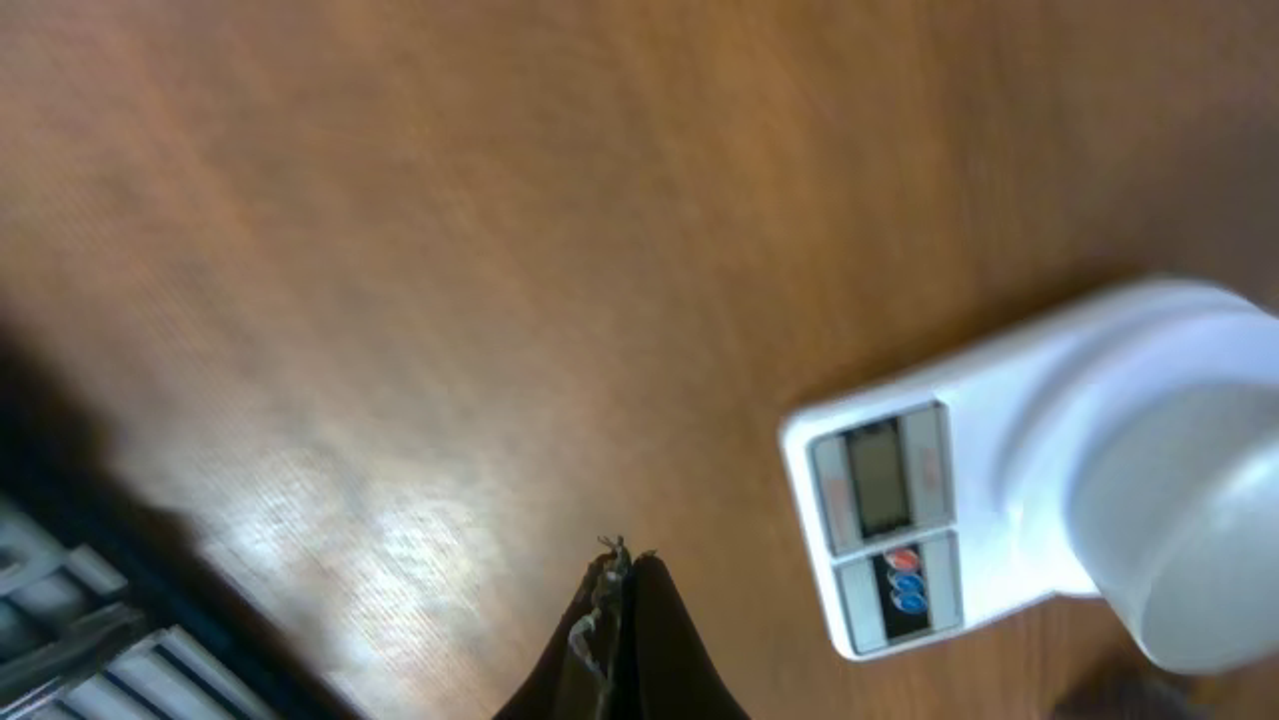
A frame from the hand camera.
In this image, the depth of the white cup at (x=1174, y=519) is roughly 22.0cm.
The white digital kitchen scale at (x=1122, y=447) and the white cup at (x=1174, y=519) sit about 3.7cm from each other.
